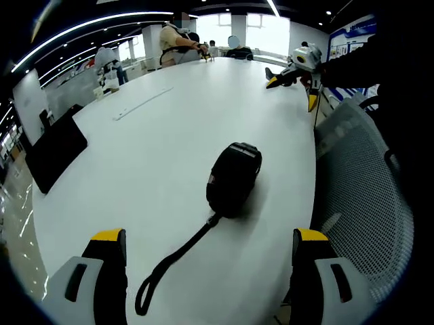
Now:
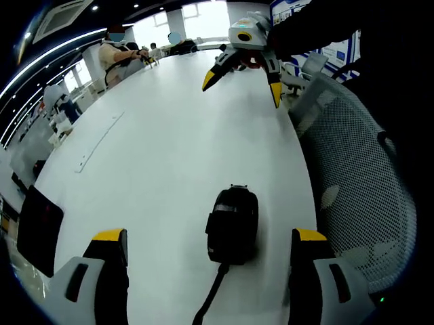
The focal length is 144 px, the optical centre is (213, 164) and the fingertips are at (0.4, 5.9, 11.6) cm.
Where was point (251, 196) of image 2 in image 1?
[258, 153]
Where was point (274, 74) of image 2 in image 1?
[315, 90]
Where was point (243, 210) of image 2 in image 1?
[249, 157]
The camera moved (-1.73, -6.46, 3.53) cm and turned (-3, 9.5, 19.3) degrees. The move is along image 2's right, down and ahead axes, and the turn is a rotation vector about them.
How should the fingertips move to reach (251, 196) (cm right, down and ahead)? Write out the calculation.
Same point in image 1: (258, 153)
Lens distortion: small
Corrected for the turn = (258, 153) rotated by (3, -9.5, -19.3) degrees = (226, 136)
Disparity in y = 136 − 196 = -60 px
Pixels from centre = 136 − 164 = -28 px
Depth = (focal length × move down − pixels from centre × move ahead) ÷ disparity = (144 × (-6.46) − (-28) × 3.53) ÷ (-60) = (-930.24 − (-98.84)) ÷ (-60) = -831.4 ÷ (-60) = 13.9 cm
Right of the camera ≈ 3.9 cm
Down from the camera ≈ 3.2 cm
Offset = (right, down, depth) − fingertips = (3.9, 3.2, 13.9) − (0.4, 5.9, 11.6) = (3.5, -2.7, 2.3) cm
If I closed now, would that point be between the fingertips? no
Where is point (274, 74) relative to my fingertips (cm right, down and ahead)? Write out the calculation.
Same point in image 1: (315, 90)
Lens distortion: too large to triangulate
Estimated depth ≈ 21.1 cm
Right of the camera ≈ 11.4 cm
Down from the camera ≈ -16.6 cm
Offset = (right, down, depth) − fingertips = (11.4, -16.6, 21.1) − (0.4, 5.9, 11.6) = (11.0, -22.5, 9.5) cm
If I closed now, would that point be between the fingertips? no
